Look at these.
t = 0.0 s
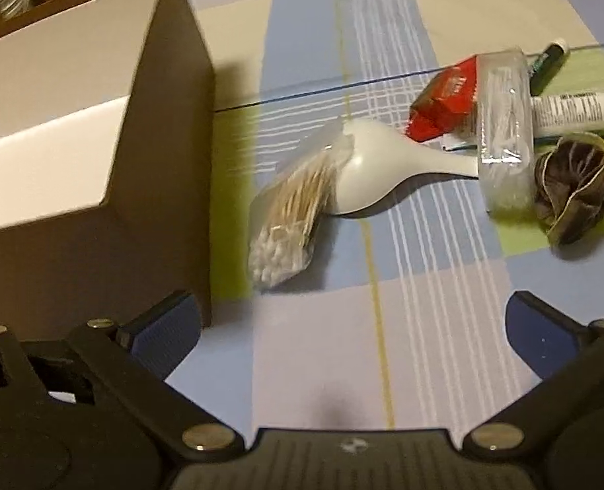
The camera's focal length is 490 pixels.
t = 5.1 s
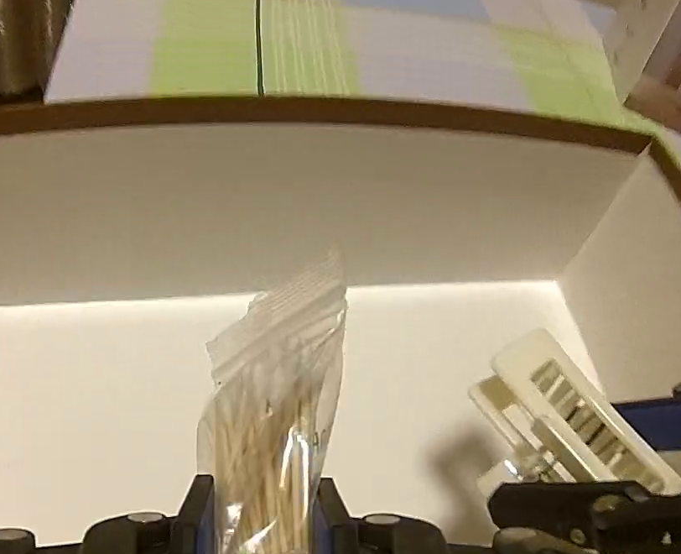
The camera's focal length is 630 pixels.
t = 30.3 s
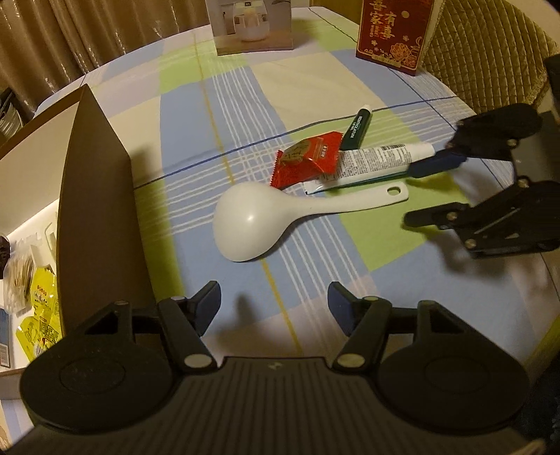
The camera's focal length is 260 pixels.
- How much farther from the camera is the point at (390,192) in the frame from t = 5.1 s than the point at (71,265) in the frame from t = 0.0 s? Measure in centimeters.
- 5.1 cm
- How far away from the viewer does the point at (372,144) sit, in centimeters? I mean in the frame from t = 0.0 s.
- 29.6 cm
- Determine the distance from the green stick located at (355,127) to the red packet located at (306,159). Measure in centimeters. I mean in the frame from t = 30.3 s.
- 10.0 cm
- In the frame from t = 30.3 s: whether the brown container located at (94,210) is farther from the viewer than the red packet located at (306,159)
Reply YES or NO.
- NO
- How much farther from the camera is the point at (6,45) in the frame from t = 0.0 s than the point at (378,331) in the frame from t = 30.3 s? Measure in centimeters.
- 28.3 cm
